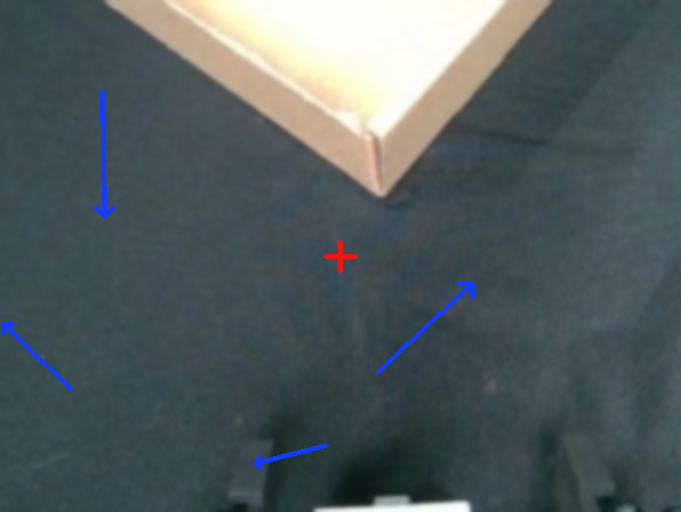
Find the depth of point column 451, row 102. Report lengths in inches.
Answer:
8.6 inches
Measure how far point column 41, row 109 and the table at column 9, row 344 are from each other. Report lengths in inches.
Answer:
3.3 inches
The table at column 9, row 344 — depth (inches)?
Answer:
8.7 inches
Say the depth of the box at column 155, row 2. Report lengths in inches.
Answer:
8.6 inches
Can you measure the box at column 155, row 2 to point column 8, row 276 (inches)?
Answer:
3.9 inches
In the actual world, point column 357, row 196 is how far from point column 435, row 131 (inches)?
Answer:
1.3 inches
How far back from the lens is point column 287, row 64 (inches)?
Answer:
9.6 inches
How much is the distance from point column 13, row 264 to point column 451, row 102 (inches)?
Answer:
5.9 inches
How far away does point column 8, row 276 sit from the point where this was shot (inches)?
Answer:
9.0 inches
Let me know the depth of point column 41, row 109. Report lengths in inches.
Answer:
9.7 inches
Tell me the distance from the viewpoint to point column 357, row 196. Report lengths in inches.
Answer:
8.9 inches
